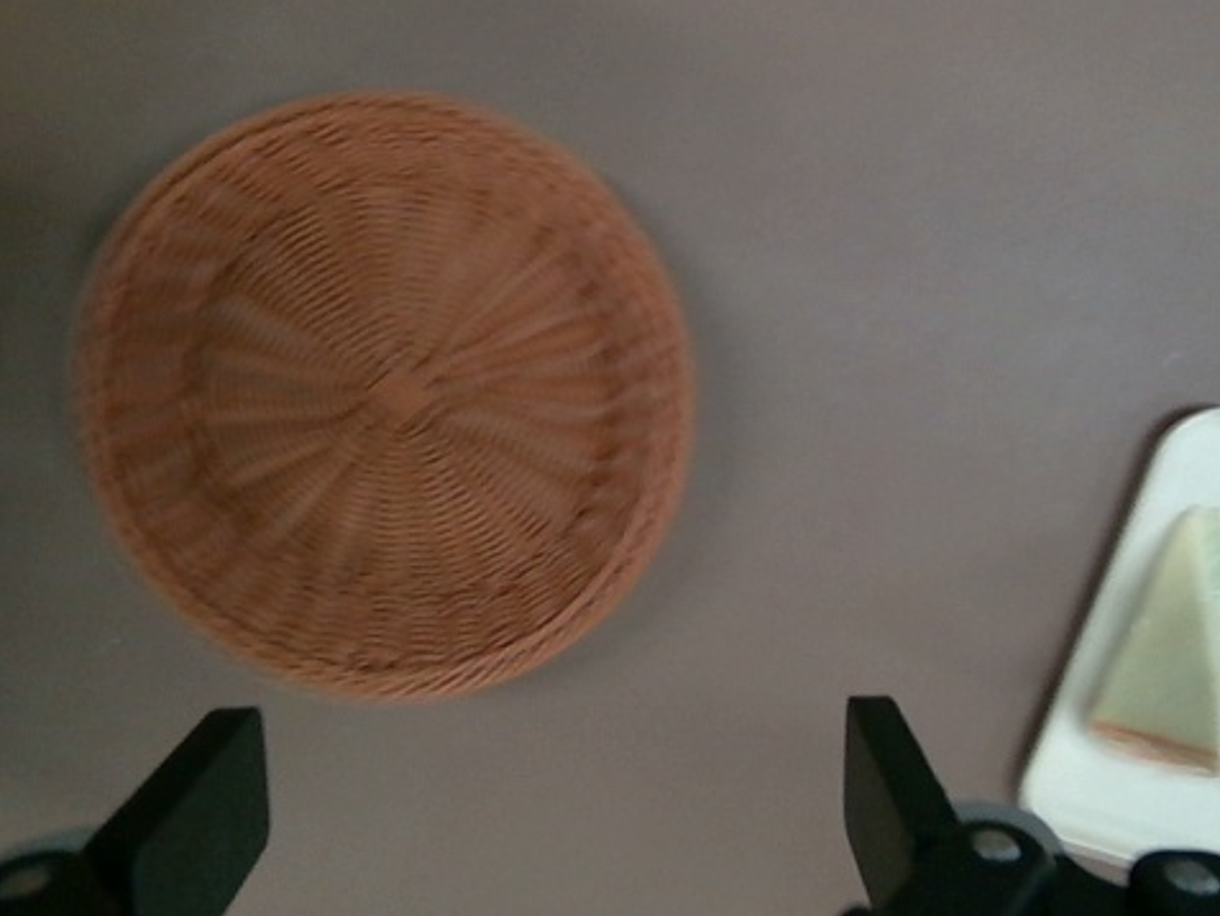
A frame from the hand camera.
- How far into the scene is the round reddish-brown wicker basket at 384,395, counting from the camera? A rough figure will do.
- It's about 52 cm away.
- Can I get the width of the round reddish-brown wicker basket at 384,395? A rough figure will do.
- Close to 29 cm.
